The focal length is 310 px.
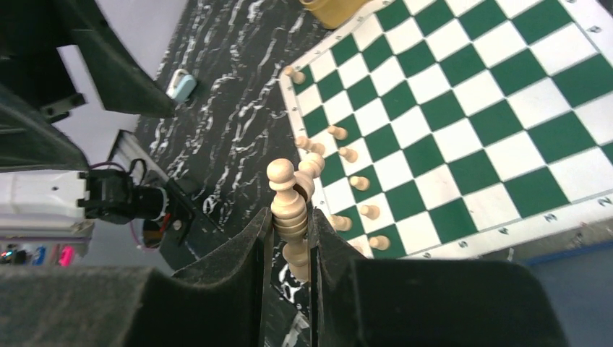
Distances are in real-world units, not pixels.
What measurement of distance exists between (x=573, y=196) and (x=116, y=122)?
2.890 feet

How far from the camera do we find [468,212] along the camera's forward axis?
0.300 metres

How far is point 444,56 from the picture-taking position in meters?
0.340

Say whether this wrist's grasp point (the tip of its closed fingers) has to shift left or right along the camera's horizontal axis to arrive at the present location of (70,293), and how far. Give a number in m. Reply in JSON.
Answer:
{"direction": "left", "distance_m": 0.016}

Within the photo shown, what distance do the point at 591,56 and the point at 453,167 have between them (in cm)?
14.3

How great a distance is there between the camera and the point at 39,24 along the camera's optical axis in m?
0.206

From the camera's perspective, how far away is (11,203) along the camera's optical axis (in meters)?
0.431

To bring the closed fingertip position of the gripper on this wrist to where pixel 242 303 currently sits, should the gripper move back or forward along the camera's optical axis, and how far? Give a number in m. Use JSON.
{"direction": "back", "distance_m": 0.083}

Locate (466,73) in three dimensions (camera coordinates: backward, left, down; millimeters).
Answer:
(-324, -166, -108)

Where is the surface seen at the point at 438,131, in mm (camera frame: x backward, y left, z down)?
(-330, -139, -47)

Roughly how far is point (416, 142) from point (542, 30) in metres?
0.151

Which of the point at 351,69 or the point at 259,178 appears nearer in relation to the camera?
the point at 351,69

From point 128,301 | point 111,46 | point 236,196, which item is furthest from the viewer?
point 236,196

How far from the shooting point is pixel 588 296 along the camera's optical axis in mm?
241

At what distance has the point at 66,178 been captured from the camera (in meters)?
0.470

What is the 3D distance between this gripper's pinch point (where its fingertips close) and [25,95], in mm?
202

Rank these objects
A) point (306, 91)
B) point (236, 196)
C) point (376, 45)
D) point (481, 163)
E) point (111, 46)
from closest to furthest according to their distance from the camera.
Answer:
point (111, 46)
point (481, 163)
point (376, 45)
point (306, 91)
point (236, 196)

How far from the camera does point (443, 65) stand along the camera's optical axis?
0.339 meters

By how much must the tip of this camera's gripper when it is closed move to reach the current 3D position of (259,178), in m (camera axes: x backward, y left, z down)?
(-0.327, 0.064, -0.015)

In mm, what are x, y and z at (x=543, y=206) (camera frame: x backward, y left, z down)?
(-267, -204, 26)

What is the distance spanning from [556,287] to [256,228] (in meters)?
0.271

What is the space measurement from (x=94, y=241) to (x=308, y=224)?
0.859 m

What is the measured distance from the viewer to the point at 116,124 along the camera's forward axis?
777 millimetres

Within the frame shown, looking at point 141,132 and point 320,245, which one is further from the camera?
point 141,132

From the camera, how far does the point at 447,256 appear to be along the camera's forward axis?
1.001 ft

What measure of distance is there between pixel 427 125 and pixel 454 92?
0.139 ft
